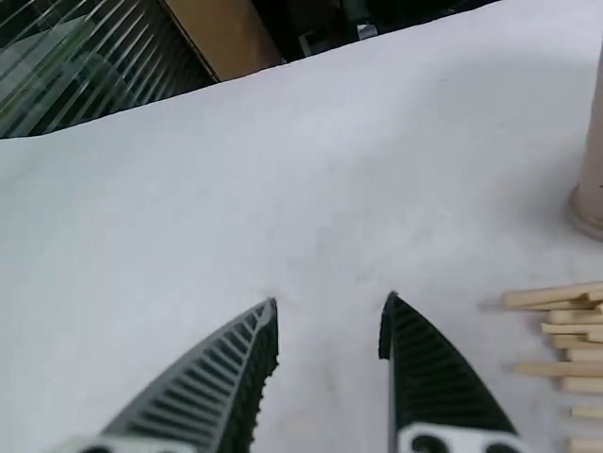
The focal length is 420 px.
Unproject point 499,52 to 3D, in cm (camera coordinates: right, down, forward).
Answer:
(13.5, -11.8, 28.9)

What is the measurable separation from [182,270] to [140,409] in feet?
0.652

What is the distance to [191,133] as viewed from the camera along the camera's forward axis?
0.383 m

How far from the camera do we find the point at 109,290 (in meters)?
0.295

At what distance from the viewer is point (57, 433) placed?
0.781ft

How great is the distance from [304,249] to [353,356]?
7.3 centimetres

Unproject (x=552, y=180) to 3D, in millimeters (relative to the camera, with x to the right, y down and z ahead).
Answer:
(125, -23, 212)

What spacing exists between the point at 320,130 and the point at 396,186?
0.088m

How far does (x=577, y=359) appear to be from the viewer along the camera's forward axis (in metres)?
0.161

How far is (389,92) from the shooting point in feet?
1.025

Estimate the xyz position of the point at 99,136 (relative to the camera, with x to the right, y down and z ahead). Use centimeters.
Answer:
(-21.3, -9.6, 45.2)

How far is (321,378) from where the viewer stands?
19.8 cm

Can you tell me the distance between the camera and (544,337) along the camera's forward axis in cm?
17.1

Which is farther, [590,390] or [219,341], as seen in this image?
[590,390]

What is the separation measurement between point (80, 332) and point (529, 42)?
352 millimetres

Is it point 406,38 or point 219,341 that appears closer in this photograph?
point 219,341

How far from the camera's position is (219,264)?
27.0 cm

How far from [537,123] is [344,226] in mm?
121

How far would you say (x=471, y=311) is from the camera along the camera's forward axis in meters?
0.189

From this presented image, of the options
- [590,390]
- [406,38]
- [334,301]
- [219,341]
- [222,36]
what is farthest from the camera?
[222,36]

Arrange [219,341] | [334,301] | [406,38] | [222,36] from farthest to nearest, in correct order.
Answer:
[222,36] → [406,38] → [334,301] → [219,341]

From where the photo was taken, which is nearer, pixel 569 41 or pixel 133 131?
pixel 569 41

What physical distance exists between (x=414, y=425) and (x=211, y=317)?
0.595 ft
